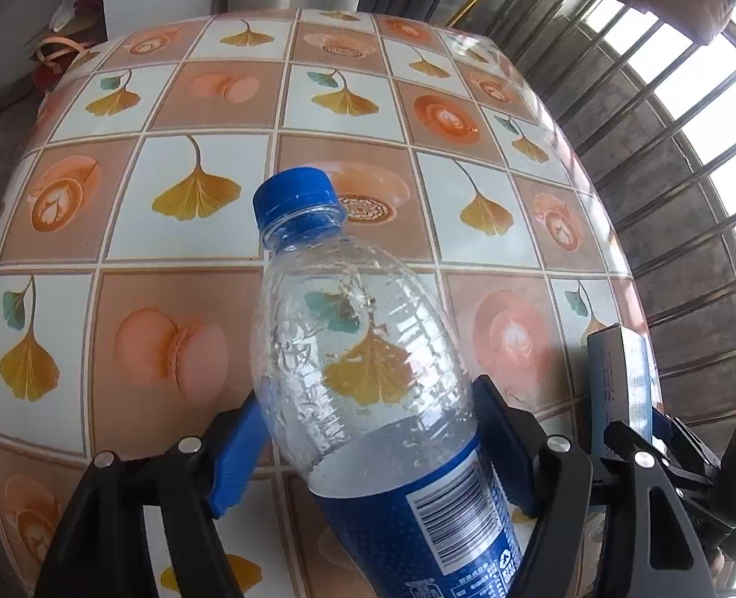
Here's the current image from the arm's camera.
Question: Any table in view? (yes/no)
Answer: yes

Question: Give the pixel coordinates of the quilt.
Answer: can't see any quilt

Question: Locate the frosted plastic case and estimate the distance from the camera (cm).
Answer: not in frame

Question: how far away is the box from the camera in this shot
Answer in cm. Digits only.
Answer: 16.3

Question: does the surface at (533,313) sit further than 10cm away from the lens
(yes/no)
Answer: yes

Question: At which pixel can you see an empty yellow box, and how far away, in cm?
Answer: empty yellow box not found

